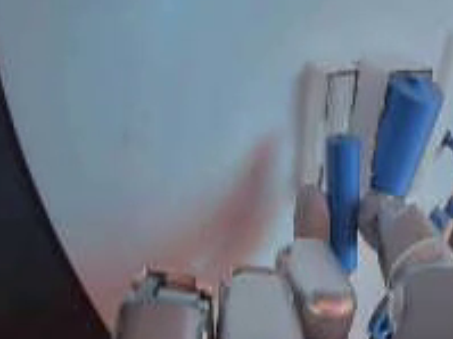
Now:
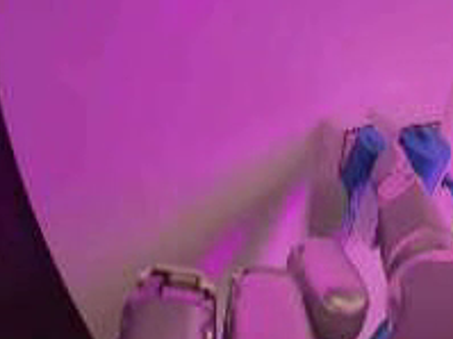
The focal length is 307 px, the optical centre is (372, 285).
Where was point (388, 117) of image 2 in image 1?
[375, 64]
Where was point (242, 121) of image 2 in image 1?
[227, 62]
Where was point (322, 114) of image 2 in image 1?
[309, 59]
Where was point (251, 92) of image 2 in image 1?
[235, 33]
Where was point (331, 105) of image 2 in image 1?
[318, 50]
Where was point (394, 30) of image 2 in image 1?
out of view
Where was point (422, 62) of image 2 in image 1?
[413, 11]
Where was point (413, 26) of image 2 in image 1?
out of view
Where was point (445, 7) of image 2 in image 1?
out of view
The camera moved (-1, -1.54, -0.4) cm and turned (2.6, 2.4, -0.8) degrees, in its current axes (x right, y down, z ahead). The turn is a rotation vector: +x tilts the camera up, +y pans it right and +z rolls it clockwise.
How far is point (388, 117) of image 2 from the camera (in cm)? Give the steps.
In image 1: (375, 64)
Lens distortion: too large to triangulate
Estimated depth ≈ 16.8 cm
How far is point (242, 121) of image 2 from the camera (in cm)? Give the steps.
In image 1: (227, 62)
Lens distortion: too large to triangulate
Estimated depth ≈ 10.2 cm
